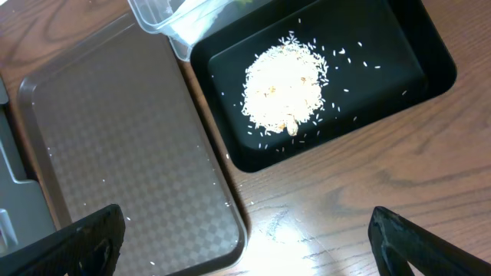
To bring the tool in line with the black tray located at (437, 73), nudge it right.
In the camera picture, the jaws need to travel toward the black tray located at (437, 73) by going up.
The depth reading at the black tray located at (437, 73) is 28.8 centimeters.
